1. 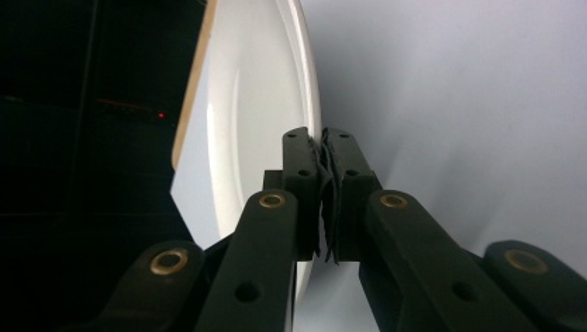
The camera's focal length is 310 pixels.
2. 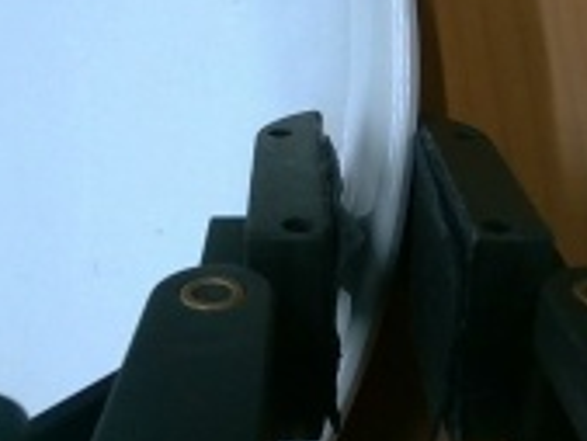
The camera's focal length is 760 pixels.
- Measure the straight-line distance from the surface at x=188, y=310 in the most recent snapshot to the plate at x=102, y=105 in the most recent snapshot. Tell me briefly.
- About 10.3 cm, straight-line.
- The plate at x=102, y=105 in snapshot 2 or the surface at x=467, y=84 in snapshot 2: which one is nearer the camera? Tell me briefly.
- It's the surface at x=467, y=84 in snapshot 2.
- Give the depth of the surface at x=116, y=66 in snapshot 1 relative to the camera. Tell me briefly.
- Close to 130.9 cm.
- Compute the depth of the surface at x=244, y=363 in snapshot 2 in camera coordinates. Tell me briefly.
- 6.5 cm or so.
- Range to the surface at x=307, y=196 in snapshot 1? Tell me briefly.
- 8.8 cm.
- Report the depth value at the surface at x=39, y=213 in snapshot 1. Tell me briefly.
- The depth is 103.2 cm.
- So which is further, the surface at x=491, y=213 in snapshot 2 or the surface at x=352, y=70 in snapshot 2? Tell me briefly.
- Probably the surface at x=352, y=70 in snapshot 2.
